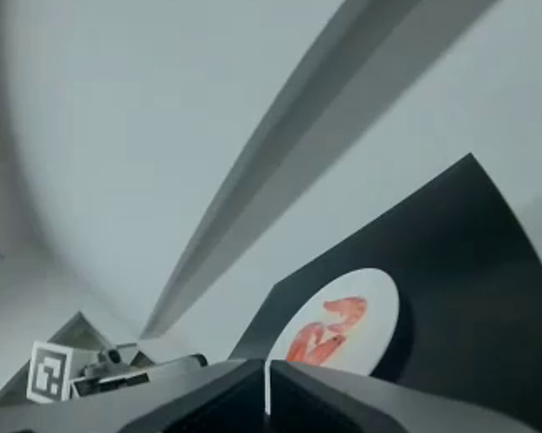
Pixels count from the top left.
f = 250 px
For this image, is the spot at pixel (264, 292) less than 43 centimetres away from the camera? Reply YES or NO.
NO

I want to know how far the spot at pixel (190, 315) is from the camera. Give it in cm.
137.3 centimetres, roughly.

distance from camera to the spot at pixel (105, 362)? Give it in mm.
It's roughly 221 millimetres from the lens.

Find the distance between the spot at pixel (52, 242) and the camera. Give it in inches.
Approximately 69.8 inches.

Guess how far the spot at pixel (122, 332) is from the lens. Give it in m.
It's roughly 2.059 metres from the lens.

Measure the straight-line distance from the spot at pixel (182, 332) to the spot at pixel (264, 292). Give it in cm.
Roughly 114.6 centimetres in a straight line.

